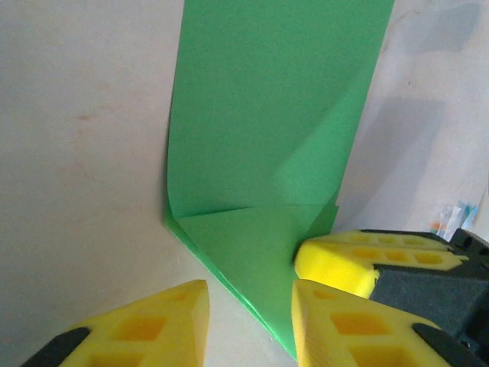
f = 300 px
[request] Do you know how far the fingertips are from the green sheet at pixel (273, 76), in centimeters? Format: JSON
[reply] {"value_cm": 7.2}
